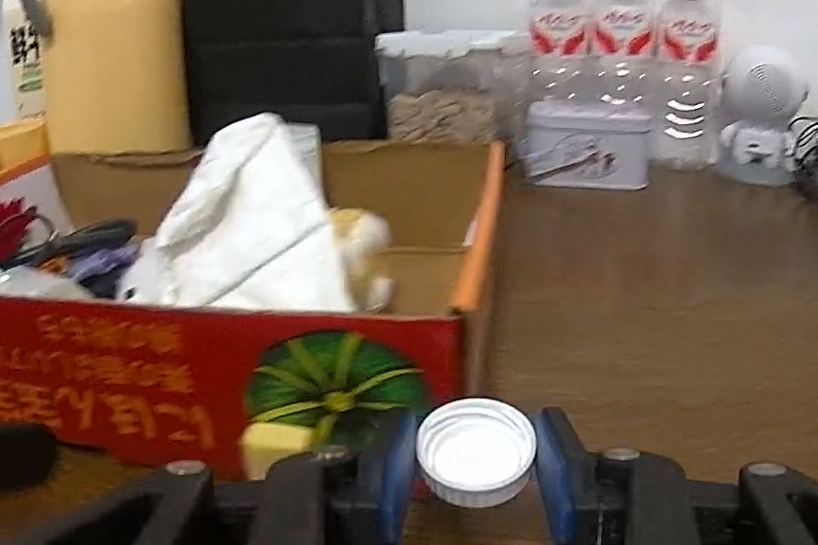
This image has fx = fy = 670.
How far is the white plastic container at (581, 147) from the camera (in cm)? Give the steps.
Actual size ≈ 10.6 cm
Edge pixels: (524, 141), (648, 149)
Size in the image = √((648 − 524)² + (149 − 141)²) = 124 px
Distance from the camera = focal length × actual size / size in the image = 670 × 10.6 / 124 = 57.3 cm
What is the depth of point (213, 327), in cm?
18.7
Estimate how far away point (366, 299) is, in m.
0.30
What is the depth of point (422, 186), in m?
0.40
